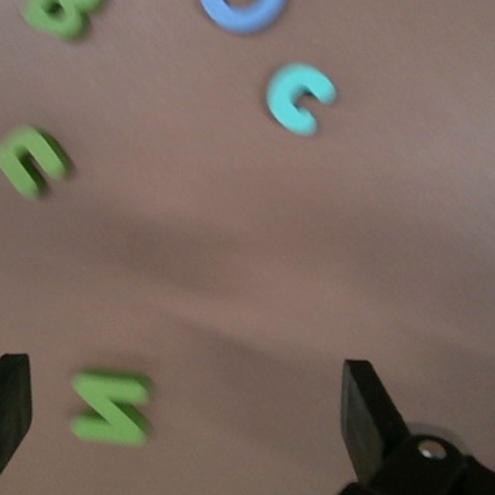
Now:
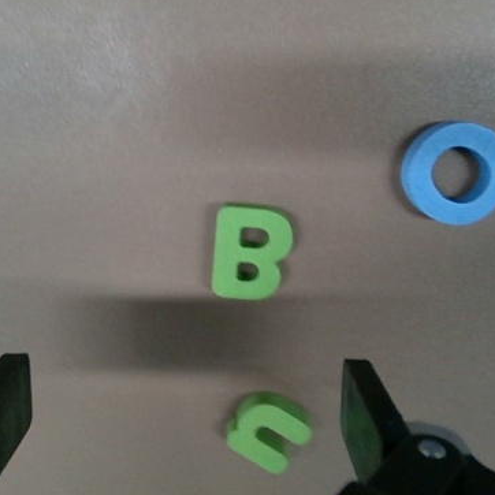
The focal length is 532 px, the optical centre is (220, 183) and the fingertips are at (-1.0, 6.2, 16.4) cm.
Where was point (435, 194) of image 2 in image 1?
[222, 5]
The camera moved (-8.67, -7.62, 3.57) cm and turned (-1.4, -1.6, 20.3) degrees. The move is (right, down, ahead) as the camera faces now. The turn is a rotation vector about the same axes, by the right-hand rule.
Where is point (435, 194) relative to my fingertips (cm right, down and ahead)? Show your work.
Match in image 1: (222, 5)
Lens distortion: small
With the camera's turn undone = (222, 5) rotated by (1.4, 1.6, -20.3) degrees = (172, -1)
Parallax in x = 172 − 435 = -263 px
Pixels from centre = 172 − 220 = -48 px
Depth = (focal length × move right − pixels from centre × move ahead) ÷ parallax = (532 × (-8.67) − (-48) × 3.57) ÷ (-263) = (-4612.44 − (-171.36)) ÷ (-263) = -4441.08 ÷ (-263) = 16.9 cm
Right of the camera = (x − centre x) × depth ÷ focal length = (435 − 220) × 16.9 ÷ 532 = 6.8 cm
Down from the camera = (y − centre y) × depth ÷ focal length = (194 − 183) × 16.9 ÷ 532 = 0.3 cm
From the fingertips = (right, down, depth) − fingertips = (6.8, 0.3, 16.9) − (-1.0, 6.2, 16.4) = (7.8, -5.9, 0.5) cm
Would closing now pinch that exact spot? no
